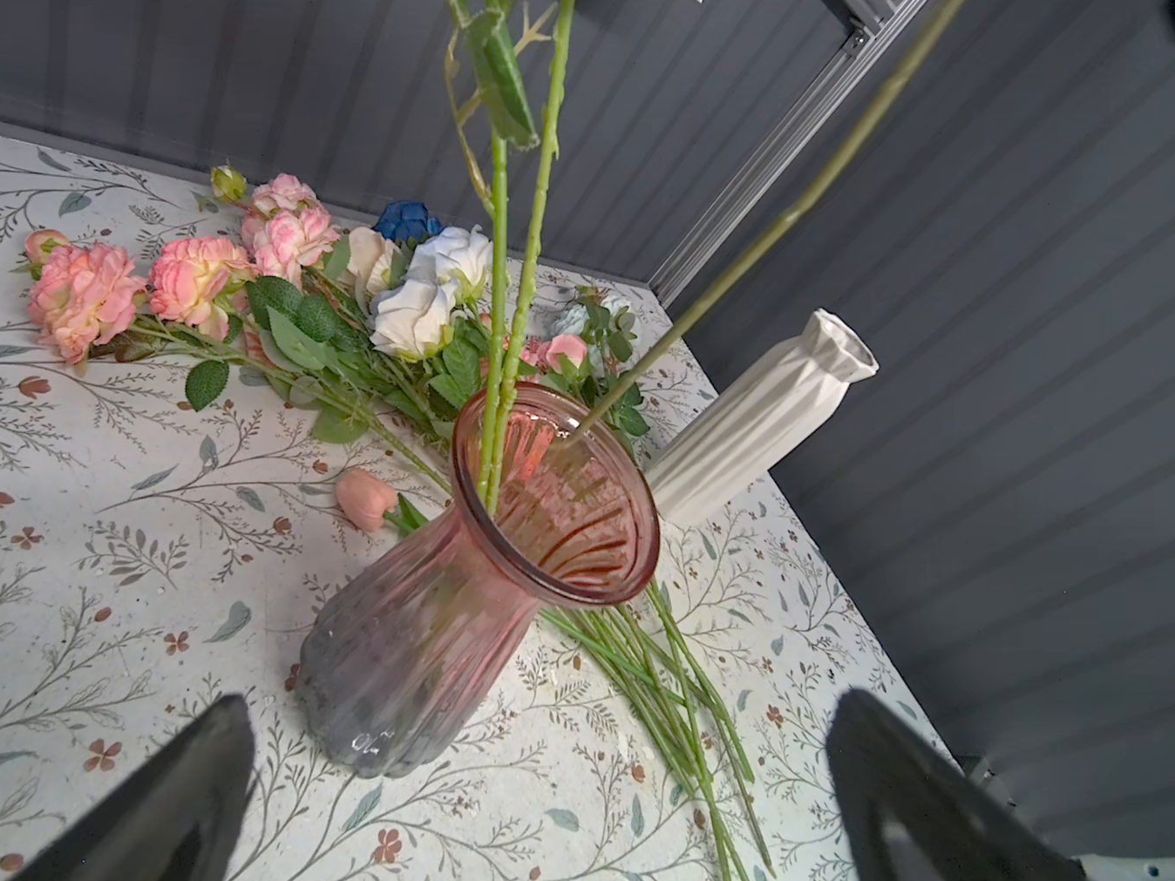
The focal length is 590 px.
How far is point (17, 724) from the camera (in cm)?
26.6
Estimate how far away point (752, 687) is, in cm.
53.9
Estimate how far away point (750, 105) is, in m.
0.810
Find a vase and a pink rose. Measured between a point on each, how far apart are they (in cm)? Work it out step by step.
Vase: at (415, 638), depth: about 26.1 cm
Pink rose: at (84, 293), depth: about 34.7 cm
Difference across the image: about 26.6 cm
Depth difference = 34.7 - 26.1 = 8.6 cm
Total distance = sqrt(difference across the image^2 + depth difference^2) = sqrt(26.6^2 + 8.6^2) = 28.0 cm
